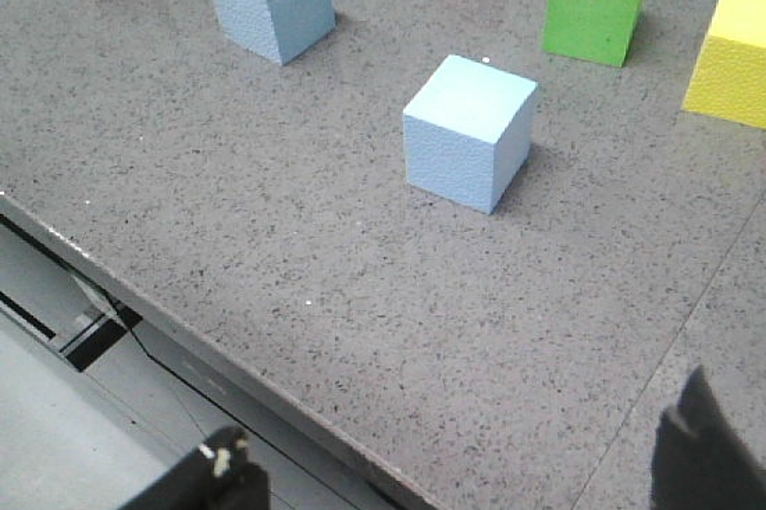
### If something is placed just right of the resting block at 467,118 in the picture, is it on the side of the resting block at 467,118 that faces the green cube at 594,0? Return JSON.
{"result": "yes"}

### A list of the two items meant to run from left to right was accidentally written right to left. Which item heads that mistaken list, the green cube at 594,0 or the resting block at 467,118? Return JSON.
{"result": "the green cube"}

### Reading the picture upward from its lower edge, which comes last, the resting block at 467,118 or the green cube at 594,0? Return JSON.
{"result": "the green cube"}

